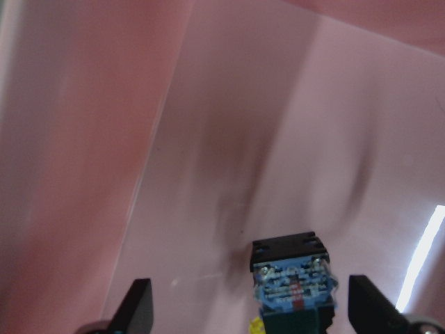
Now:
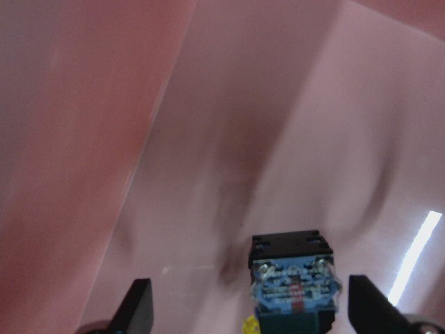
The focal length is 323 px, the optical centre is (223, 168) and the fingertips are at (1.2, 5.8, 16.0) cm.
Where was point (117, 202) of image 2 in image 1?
[124, 217]
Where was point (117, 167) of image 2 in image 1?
[122, 185]
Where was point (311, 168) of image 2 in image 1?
[302, 173]
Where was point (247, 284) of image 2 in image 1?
[250, 287]
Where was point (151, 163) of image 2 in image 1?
[154, 180]
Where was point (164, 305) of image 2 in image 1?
[175, 314]
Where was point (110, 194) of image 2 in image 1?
[118, 210]
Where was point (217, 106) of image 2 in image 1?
[212, 121]
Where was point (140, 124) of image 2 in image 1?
[141, 140]
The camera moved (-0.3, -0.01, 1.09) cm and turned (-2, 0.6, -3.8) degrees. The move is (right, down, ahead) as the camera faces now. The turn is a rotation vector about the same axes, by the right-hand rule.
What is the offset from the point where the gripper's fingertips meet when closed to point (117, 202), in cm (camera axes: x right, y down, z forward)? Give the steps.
Same point in image 1: (124, 217)
Lens distortion: small
Without the rotation = (124, 217) rotated by (2, -0.6, 3.8) degrees = (118, 199)
Shift in y = 199 - 202 = -3 px, too small to triangulate
Depth: about 15.7 cm
Right of the camera = (x - centre x) * depth / focal length = (117 - 223) * 15.7 / 323 = -5.2 cm
Down from the camera = (y - centre y) * depth / focal length = (202 - 168) * 15.7 / 323 = 1.7 cm
Offset = (right, down, depth) - fingertips = (-5.2, 1.7, 15.7) - (1.2, 5.8, 16.0) = (-6.4, -4.1, -0.3) cm
Would closing now pinch that exact spot? no
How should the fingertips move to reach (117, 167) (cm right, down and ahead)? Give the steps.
Same point in image 1: (122, 185)
Lens distortion: small
Without the rotation = (122, 185) rotated by (2, -0.6, 3.8) degrees = (118, 167)
Shift in x = 118 - 117 = 1 px, too small to triangulate
Depth: about 14.5 cm
Right of the camera = (x - centre x) * depth / focal length = (117 - 223) * 14.5 / 323 = -4.8 cm
Down from the camera = (y - centre y) * depth / focal length = (167 - 168) * 14.5 / 323 = 0.0 cm
Offset = (right, down, depth) - fingertips = (-4.8, 0.0, 14.5) - (1.2, 5.8, 16.0) = (-6.0, -5.8, -1.5) cm
Would closing now pinch that exact spot? no
